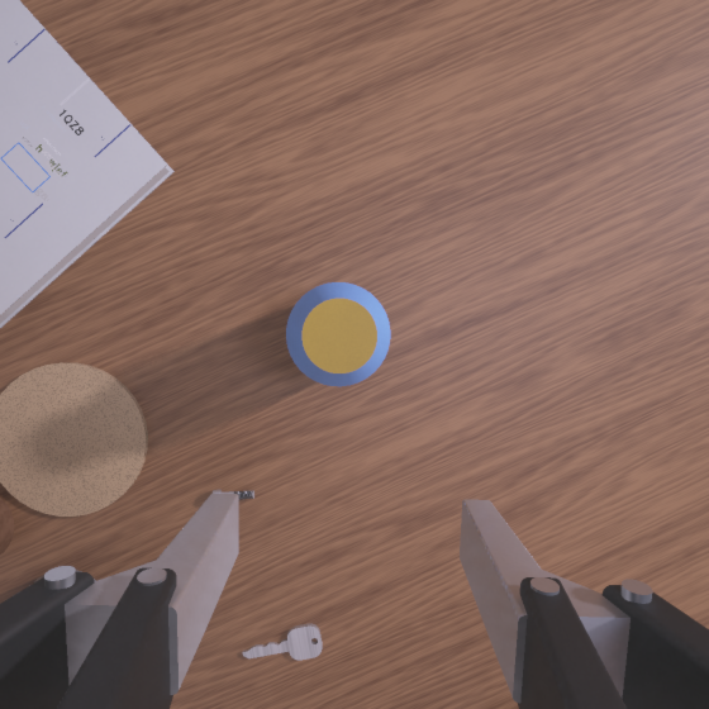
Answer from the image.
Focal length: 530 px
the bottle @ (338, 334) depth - 21.0 cm
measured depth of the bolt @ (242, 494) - 30.5 cm
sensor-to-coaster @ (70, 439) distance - 30.0 cm
